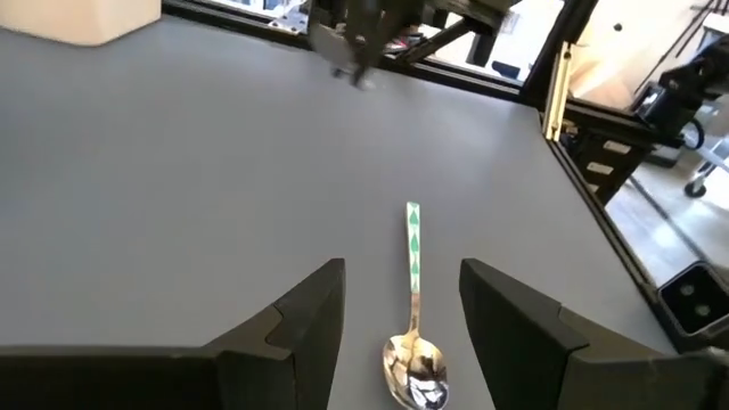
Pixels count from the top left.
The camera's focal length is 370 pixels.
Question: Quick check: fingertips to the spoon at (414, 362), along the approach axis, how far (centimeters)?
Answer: 6.5 cm

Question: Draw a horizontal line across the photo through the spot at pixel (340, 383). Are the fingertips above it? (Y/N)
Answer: Y

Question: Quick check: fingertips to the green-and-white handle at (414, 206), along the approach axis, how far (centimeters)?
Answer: 19.6 cm

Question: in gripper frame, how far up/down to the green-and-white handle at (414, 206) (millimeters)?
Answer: down 49 mm

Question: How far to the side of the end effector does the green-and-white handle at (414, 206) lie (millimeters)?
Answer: right 28 mm

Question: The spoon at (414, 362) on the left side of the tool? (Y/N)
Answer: N

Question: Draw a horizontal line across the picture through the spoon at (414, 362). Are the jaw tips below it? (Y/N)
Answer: N

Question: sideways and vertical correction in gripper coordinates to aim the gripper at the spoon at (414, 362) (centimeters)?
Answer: right 1.5 cm; down 9.3 cm

